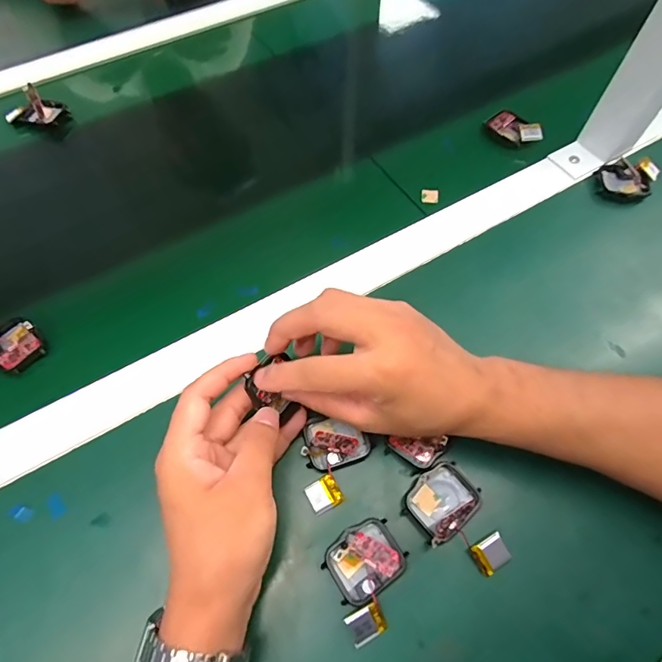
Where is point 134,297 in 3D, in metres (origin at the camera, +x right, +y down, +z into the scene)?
(-0.371, -0.064, 0.829)

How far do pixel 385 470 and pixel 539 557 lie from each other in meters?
0.11

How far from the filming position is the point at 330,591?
0.28 meters

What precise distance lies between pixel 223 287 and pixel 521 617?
2.395 ft

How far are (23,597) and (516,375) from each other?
1.097 ft

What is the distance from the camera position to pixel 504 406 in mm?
270

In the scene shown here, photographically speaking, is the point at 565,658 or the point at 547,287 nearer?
the point at 565,658

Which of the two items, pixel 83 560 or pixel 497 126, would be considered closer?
pixel 83 560

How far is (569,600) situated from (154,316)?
2.488 feet

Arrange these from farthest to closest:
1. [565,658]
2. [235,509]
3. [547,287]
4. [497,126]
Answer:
[497,126]
[547,287]
[565,658]
[235,509]

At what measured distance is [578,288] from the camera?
37.5cm

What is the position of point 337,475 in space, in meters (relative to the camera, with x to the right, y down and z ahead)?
(0.004, 0.098, 0.304)

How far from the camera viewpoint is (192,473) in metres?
0.24

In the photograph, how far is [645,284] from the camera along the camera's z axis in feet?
1.22

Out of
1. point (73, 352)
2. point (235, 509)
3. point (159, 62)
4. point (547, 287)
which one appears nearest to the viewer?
point (235, 509)

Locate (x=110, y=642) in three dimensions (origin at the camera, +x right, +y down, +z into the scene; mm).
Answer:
(-130, 183, 263)

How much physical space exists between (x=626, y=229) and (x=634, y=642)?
316 millimetres

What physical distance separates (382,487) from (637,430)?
0.16 m

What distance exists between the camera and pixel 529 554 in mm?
285

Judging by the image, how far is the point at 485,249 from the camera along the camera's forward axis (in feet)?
1.27

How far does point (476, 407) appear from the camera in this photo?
26.6cm

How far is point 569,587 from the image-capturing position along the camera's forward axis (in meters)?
0.28

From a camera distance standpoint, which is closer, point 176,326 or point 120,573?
point 120,573
